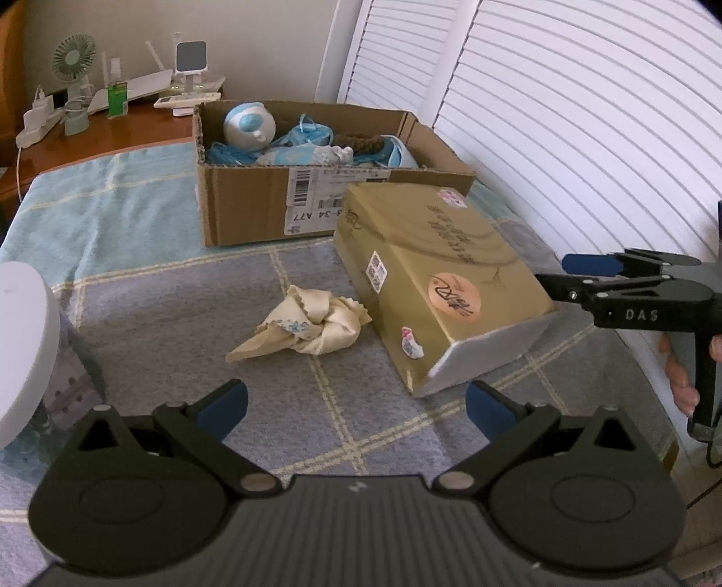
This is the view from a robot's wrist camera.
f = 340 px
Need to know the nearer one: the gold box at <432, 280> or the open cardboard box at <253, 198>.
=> gold box
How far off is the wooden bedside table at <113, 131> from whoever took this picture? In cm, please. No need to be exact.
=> 44
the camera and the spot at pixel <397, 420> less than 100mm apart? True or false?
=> False.
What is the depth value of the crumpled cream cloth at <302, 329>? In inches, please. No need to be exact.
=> 7
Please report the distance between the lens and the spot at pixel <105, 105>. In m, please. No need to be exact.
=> 0.48
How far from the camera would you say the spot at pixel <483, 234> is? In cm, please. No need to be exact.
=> 21
